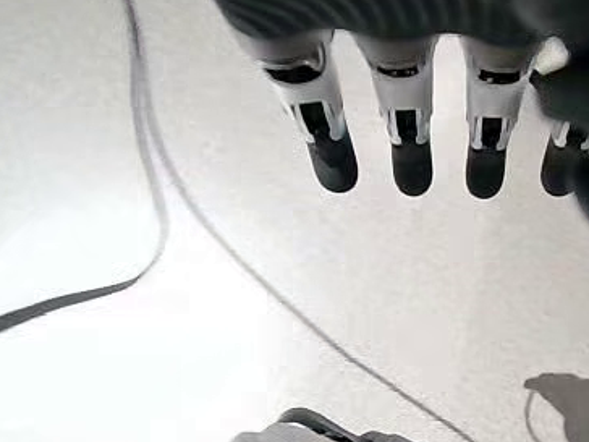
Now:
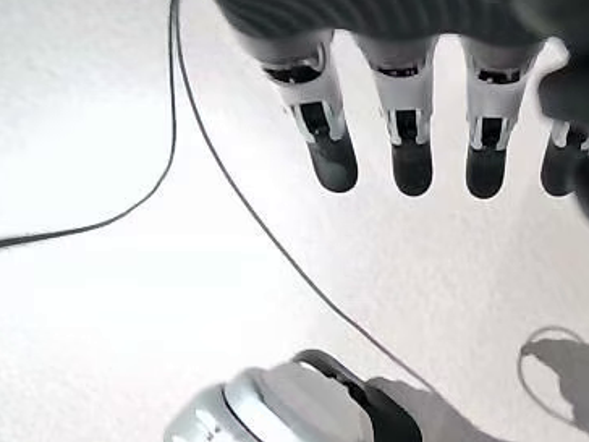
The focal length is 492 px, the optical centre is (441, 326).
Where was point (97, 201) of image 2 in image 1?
[68, 289]
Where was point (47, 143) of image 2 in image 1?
[14, 239]
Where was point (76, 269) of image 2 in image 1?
[50, 359]
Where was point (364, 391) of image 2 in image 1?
out of view
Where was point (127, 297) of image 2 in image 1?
[103, 380]
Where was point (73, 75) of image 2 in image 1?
[36, 171]
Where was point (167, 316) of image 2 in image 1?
[146, 394]
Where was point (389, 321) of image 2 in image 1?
[373, 369]
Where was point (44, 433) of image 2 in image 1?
out of view
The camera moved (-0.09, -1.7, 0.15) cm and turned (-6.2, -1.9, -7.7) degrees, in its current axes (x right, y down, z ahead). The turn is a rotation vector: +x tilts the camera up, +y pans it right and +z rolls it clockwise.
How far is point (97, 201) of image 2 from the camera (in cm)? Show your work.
Same point in image 1: (68, 289)
Lens distortion: too large to triangulate
Depth by eye ≈ 58.4 cm
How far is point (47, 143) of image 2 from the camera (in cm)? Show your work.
Same point in image 1: (14, 239)
Lens distortion: too large to triangulate
Depth by eye ≈ 58.0 cm
